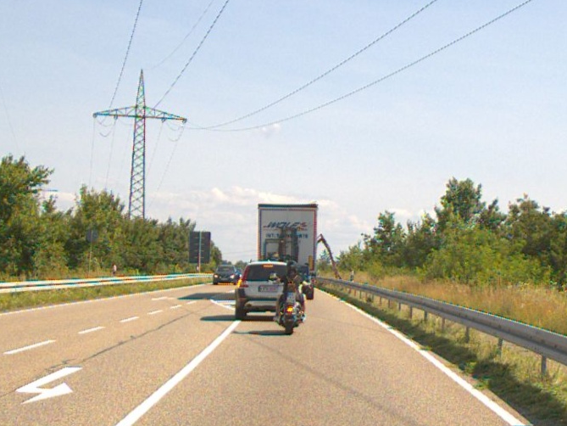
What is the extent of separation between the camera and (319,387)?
17.0 meters

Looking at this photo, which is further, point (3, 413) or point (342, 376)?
point (342, 376)

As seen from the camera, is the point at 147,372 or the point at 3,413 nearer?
the point at 3,413

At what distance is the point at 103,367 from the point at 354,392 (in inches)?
186

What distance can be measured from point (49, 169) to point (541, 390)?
5247 cm

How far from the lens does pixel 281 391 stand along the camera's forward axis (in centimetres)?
1649

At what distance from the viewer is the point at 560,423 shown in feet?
43.4

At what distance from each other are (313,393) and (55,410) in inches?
136

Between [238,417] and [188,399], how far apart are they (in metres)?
1.72

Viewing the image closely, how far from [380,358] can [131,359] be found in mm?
4009

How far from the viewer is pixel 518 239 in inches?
2813

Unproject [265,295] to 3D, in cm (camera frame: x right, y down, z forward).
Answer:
(-48, 212, 3680)

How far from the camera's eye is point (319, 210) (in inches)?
2347

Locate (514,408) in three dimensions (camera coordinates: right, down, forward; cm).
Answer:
(249, 201, 1469)

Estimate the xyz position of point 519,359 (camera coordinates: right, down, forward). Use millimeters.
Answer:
(3817, 2249, 21910)

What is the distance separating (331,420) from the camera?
523 inches

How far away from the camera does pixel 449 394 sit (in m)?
16.2

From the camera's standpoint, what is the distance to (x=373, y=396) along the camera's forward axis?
52.1 ft

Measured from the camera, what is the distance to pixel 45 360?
2097cm

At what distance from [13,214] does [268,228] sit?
42.0 ft
